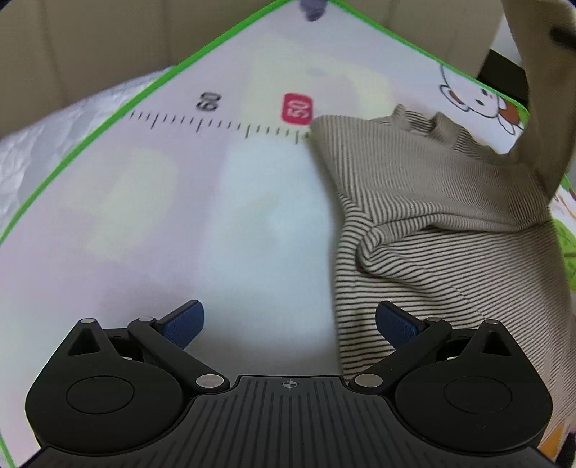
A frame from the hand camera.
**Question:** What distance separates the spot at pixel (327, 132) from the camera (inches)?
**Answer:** 8.7 inches

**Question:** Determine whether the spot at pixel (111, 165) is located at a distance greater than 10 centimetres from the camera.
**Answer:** Yes

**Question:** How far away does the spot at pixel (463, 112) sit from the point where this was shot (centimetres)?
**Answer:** 36.1 centimetres

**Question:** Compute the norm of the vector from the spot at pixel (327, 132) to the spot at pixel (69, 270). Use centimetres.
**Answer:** 24.7 centimetres

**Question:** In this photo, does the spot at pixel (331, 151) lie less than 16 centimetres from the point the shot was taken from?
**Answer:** No

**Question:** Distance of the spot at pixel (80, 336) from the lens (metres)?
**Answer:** 0.069 metres

